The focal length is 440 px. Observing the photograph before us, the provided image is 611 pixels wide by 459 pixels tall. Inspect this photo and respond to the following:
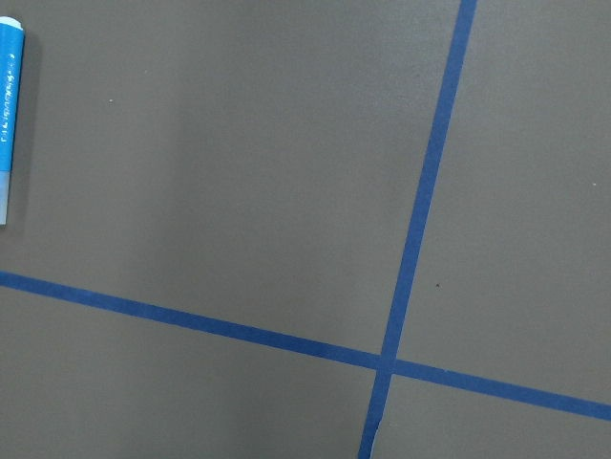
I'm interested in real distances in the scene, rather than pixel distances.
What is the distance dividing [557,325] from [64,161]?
1.104ft

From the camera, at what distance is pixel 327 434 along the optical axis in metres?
0.29

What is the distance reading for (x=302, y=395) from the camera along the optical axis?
28.8 cm

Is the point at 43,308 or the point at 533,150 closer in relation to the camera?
the point at 533,150

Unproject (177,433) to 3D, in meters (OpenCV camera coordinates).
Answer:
(-0.086, 0.137, 0.294)

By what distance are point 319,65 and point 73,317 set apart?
233mm

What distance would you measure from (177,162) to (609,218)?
0.908ft

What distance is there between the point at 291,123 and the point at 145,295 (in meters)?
0.15

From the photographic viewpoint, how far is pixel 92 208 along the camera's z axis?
0.958ft

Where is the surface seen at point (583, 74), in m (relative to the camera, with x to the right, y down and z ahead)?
(0.173, -0.095, 0.272)

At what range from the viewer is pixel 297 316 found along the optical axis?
0.29 meters

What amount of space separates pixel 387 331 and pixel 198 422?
139 mm

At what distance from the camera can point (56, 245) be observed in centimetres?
29.4

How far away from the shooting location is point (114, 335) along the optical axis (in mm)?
294

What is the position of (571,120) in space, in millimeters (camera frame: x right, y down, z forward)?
(166, -67, 274)

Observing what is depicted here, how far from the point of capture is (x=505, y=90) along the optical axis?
275 mm

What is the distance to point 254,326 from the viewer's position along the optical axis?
0.29m

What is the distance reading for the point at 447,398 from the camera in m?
0.28

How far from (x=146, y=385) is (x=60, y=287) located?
0.09m

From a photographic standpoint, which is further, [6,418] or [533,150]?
[6,418]
